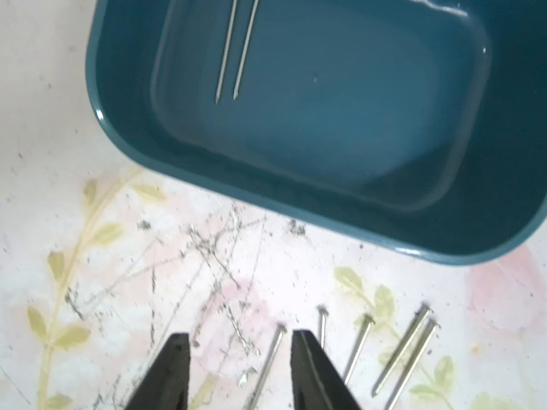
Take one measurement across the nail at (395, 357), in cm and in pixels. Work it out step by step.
Actual span ≈ 7.4 cm
Edge pixels: (372, 396), (427, 306)
Span in pixels = √((427 − 372)² + (396 − 306)²) = 105 px
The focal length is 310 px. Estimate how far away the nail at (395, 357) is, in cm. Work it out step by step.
Depth = focal length × actual span / span in pixels = 310 × 7.4 / 105 = 21.8 cm
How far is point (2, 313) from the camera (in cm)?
23.4
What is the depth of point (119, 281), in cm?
23.0
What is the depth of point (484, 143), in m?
0.199
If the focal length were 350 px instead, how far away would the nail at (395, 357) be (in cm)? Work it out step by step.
Depth = focal length × actual span / span in pixels = 350 × 7.4 / 105 = 24.7 cm
